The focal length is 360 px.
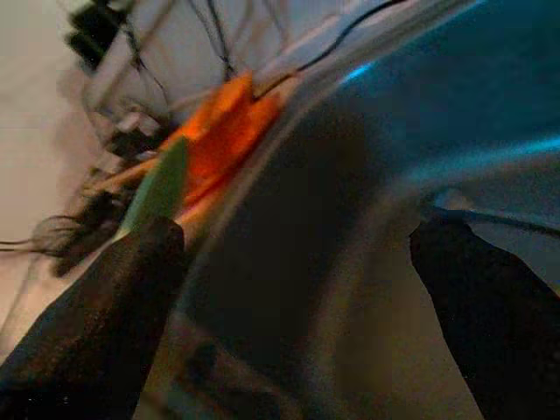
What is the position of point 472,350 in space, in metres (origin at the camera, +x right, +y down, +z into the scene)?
(0.041, 0.031, 0.074)

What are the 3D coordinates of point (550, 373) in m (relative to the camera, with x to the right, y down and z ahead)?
(0.044, 0.027, 0.056)

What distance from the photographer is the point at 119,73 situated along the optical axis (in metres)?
0.753

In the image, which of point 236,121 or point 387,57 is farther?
point 236,121

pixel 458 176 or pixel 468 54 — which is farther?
pixel 458 176

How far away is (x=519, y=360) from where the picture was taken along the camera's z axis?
0.201 ft

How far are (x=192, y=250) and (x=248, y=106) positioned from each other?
215 millimetres

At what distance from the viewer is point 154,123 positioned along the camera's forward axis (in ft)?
2.582

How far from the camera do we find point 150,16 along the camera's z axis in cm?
57.5

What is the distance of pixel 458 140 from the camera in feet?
1.260

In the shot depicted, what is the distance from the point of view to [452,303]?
8.1 centimetres

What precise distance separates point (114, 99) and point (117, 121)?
0.056 meters

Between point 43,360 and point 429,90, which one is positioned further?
point 429,90

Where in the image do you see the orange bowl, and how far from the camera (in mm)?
(222, 136), 427 mm

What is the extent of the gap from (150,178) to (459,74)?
308 mm

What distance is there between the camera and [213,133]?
1.365 ft

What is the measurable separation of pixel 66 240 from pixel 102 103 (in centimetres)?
36.2

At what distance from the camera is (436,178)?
1.357ft
